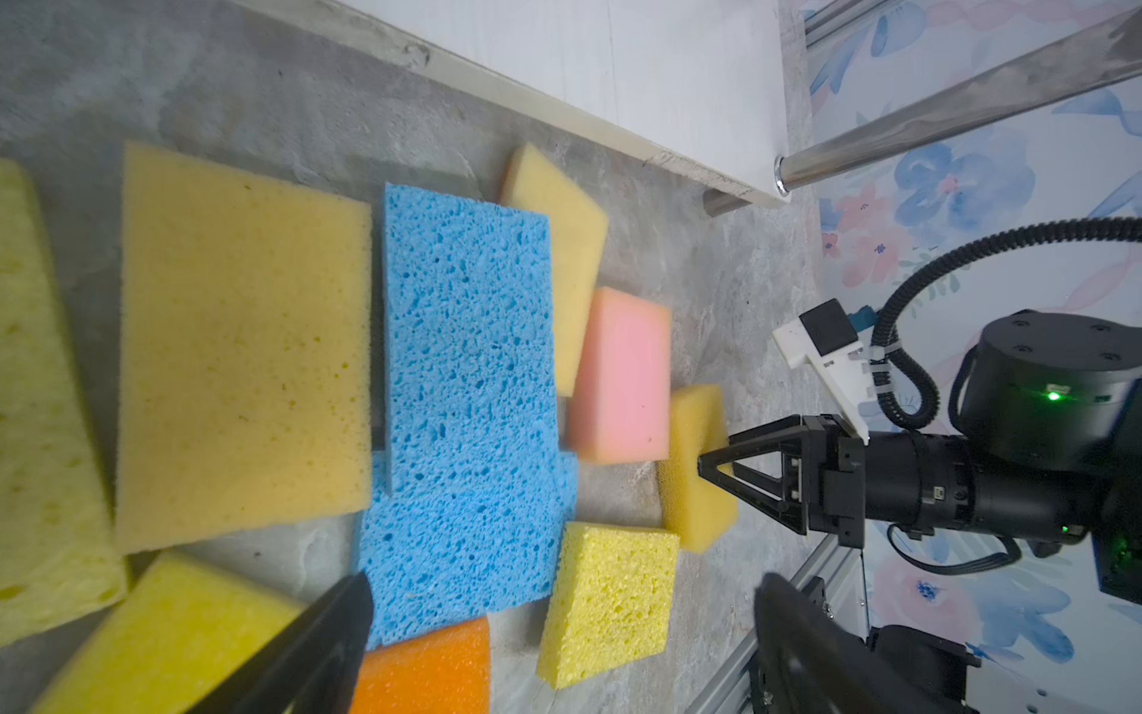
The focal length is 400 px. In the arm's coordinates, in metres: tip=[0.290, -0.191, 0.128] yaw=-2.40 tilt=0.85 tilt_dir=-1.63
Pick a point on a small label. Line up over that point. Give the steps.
Small label: pixel (937, 492)
Where the gripper would land: (403, 509)
Offset right in the image ≈ 0.277 m
Offset up in the image ≈ -0.008 m (measured parallel to the ground, though from here the point appears above the landing spot)
Image right, in the arm's axes = (cos(yaw), sin(yaw)) = (cos(-2.40), sin(-2.40)) = (-0.737, -0.675)
Image up, in the arm's axes = (-sin(yaw), cos(yaw)) = (0.675, -0.737)
Move = offset right × image right + offset up × image up = 0.277 × (-0.737, -0.675) + (-0.008) × (0.675, -0.737) = (-0.210, -0.181) m
Target = tip + move = (0.290, -0.191) + (-0.210, -0.181) = (0.080, -0.372) m
Distance to move = √((-0.210)² + (-0.181)²) = 0.277 m
Lined up before moving (within 0.02 m)? 0.277 ≥ 0.02, so no
